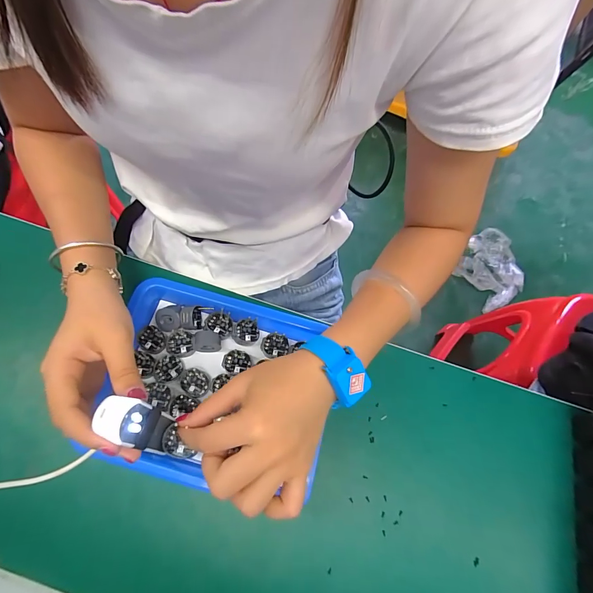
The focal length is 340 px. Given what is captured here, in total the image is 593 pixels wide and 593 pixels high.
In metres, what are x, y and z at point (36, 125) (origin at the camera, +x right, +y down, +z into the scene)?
(-0.236, -0.154, 0.303)

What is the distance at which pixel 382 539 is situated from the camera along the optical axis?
306mm

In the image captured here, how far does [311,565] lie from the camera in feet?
0.959

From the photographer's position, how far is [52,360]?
0.226m

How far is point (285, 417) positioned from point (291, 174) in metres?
0.167

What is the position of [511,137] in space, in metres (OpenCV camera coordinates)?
(0.125, -0.093, 0.210)

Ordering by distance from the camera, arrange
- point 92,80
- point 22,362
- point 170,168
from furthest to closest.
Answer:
1. point 22,362
2. point 170,168
3. point 92,80

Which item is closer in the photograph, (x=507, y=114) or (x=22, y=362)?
(x=507, y=114)

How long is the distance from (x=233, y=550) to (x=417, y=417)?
0.215 meters

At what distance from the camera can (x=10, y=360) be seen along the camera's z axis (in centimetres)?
33.1

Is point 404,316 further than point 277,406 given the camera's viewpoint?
Yes

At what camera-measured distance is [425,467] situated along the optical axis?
33.3 cm

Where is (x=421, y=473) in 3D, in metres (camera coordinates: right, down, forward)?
(0.120, 0.171, 0.331)

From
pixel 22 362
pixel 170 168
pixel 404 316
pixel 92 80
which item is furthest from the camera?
pixel 22 362

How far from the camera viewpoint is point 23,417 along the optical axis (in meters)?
0.312

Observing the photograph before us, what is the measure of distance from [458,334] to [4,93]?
41.56 inches

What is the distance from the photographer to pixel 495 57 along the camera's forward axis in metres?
0.176

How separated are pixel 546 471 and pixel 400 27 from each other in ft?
1.301

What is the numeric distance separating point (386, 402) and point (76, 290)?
0.307m

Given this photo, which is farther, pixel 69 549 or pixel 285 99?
pixel 69 549

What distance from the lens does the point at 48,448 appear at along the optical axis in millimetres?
304

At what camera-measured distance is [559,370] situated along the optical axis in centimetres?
56.4

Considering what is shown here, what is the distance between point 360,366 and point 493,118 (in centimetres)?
17.3
